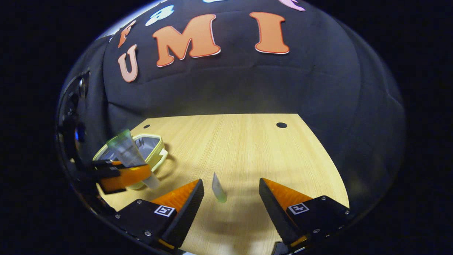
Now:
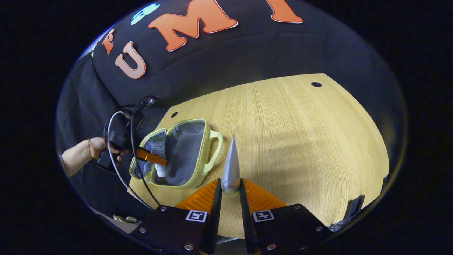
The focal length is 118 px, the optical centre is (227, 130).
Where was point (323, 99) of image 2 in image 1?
[280, 141]
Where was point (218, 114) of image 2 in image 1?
[179, 136]
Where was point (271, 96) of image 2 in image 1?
[231, 130]
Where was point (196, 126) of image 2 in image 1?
[155, 142]
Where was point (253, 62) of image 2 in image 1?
[225, 95]
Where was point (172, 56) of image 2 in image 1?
[159, 71]
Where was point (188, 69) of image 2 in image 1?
[169, 88]
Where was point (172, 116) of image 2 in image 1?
[144, 127]
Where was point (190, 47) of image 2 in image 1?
[175, 67]
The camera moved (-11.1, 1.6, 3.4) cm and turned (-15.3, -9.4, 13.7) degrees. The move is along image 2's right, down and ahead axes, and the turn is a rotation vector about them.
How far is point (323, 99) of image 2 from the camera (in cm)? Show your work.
In image 1: (280, 141)
Lens distortion: too large to triangulate
Depth by eye ≈ 35.9 cm
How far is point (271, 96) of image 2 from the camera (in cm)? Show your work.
In image 1: (231, 130)
Lens distortion: too large to triangulate
Depth by eye ≈ 48.3 cm
